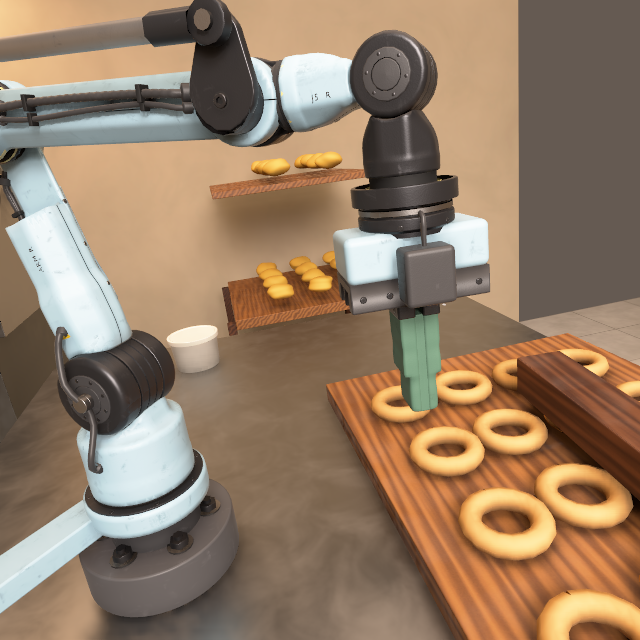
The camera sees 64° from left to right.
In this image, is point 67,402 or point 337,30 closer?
point 67,402

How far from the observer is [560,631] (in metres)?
0.362

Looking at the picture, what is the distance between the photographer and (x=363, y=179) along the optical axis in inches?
94.64

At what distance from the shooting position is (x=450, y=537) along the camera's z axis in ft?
1.594

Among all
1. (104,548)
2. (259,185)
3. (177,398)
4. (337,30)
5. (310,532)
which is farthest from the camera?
(337,30)

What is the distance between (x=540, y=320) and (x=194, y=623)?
331.1 centimetres

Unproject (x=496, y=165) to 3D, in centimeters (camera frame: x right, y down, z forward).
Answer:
(87.7, -76.8, 252.6)

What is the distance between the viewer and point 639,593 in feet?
1.328

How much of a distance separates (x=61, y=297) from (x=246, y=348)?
0.699 meters

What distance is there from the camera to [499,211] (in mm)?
2600

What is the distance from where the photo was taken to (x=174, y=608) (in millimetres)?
483

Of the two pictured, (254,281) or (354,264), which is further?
(254,281)

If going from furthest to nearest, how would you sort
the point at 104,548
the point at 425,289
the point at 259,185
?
the point at 259,185 > the point at 104,548 > the point at 425,289

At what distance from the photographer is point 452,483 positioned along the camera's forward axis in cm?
56.0

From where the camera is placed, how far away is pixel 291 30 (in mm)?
2158

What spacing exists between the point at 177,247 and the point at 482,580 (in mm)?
2107

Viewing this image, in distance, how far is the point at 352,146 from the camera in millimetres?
2350

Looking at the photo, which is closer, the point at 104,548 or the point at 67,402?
the point at 67,402

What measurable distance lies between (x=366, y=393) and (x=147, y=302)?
70.83 inches

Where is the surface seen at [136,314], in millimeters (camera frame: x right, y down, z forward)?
(-850, -25, 2356)

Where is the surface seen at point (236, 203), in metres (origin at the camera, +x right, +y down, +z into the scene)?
(-0.379, -0.529, 2.311)

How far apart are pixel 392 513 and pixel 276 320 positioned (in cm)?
124.4

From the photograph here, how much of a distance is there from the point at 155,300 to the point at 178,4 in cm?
123.3
